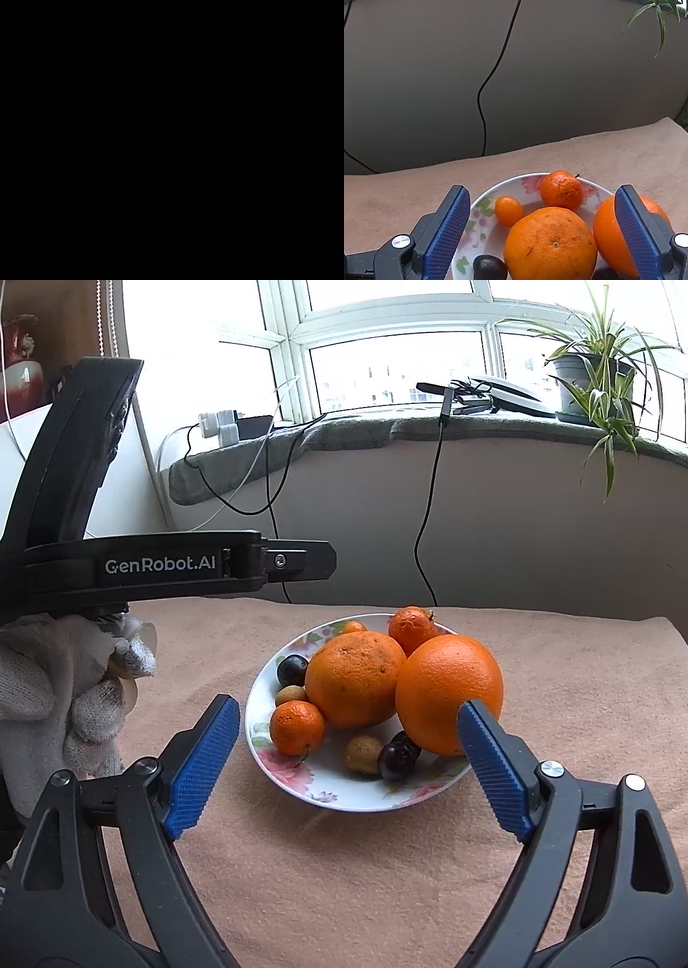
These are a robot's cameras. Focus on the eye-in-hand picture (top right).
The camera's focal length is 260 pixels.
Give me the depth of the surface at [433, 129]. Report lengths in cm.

41.5 cm

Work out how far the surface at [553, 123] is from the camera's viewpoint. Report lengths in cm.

52.4 cm

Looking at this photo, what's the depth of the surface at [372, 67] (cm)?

30.2 cm

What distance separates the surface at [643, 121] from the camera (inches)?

26.7 in

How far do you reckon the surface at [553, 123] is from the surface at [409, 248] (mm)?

467 mm

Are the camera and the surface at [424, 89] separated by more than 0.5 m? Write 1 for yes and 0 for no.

0

